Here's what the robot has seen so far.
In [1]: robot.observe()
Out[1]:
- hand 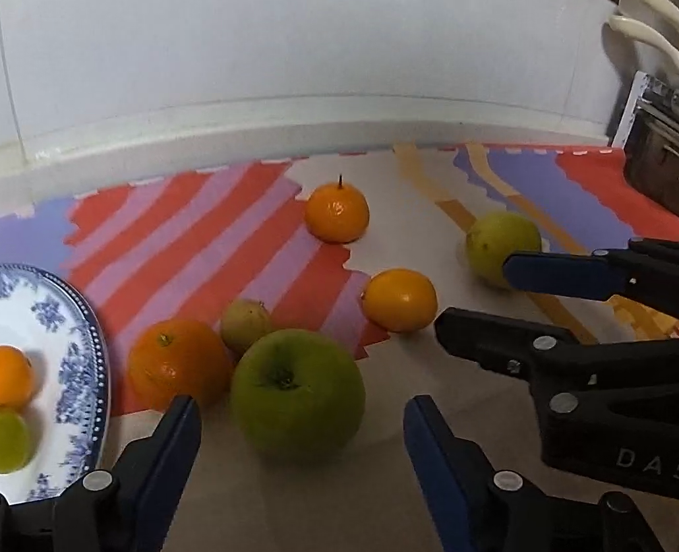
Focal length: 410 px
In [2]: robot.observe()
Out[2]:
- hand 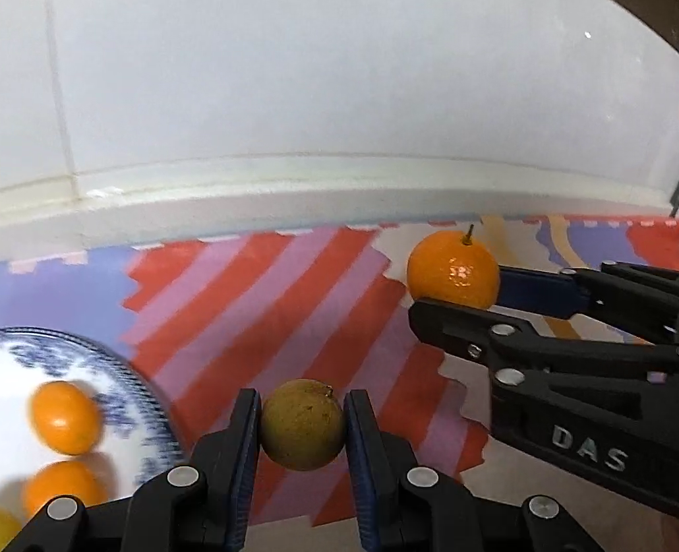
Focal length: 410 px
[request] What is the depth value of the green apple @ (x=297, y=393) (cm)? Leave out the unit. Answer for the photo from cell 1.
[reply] 13
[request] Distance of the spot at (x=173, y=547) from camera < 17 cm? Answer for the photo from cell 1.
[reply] Yes.
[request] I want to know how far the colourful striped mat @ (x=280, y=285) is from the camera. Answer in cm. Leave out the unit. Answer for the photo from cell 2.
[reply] 25
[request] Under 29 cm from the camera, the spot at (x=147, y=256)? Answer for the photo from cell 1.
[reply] Yes.
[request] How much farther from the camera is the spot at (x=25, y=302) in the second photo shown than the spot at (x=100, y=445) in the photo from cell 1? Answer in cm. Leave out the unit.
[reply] 8
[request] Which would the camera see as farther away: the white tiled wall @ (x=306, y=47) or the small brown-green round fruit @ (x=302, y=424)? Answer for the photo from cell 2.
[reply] white tiled wall
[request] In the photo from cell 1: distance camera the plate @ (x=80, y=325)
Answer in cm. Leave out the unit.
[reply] 17
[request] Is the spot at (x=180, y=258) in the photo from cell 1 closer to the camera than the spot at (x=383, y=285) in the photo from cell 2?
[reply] Yes.
